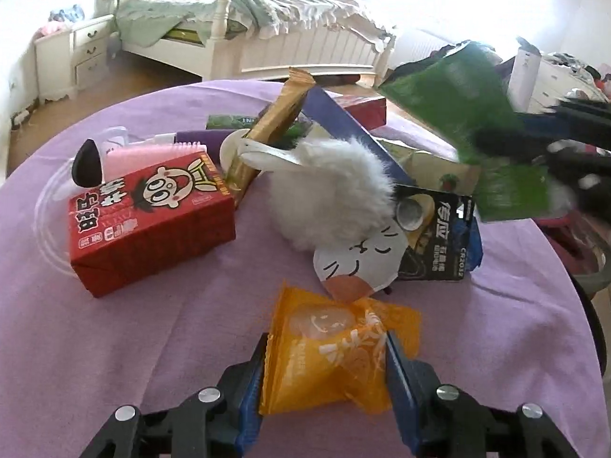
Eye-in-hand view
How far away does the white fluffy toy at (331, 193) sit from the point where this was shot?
Close to 14.3 centimeters.
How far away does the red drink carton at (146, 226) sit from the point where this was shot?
Close to 11.1 centimeters.
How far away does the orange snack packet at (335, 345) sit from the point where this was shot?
Close to 10.4 centimeters.
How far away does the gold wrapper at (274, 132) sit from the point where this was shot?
Close to 16.0 centimeters.
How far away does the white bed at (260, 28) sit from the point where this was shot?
Close to 107.8 centimeters.
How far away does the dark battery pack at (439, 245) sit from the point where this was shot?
Close to 17.2 centimeters.
